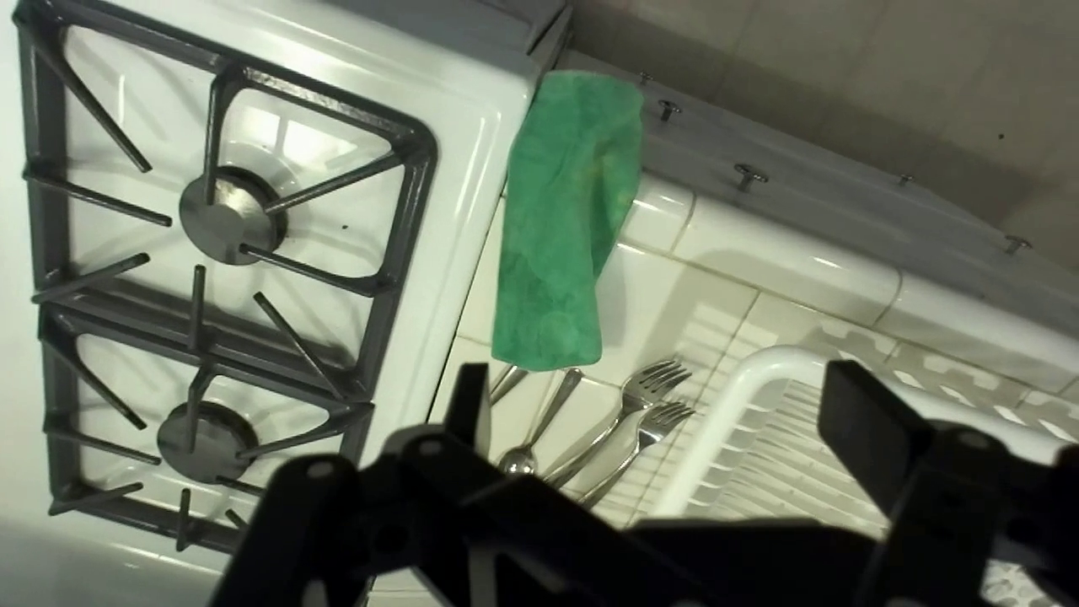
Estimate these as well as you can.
[request] Is it the green rag or the stove at (264, 175) that's closer to the camera? Answer in a sentence.
[reply] Of the green rag and the stove at (264, 175), the shallower in depth is the green rag.
[request] What does the green rag measure across? Answer in a sentence.
[reply] The span of the green rag from edge to edge is 77 millimeters.
[request] Figure out the length of the green rag. Answer in a sentence.
[reply] Measured along its longest side, the green rag is about 194 millimeters.
[request] Determine the distance from the green rag at (575, 157) to the stove at (264, 175). Answer in a sentence.
[reply] The estimated distance from the stove at (264, 175) to the green rag at (575, 157) is 230 millimeters.
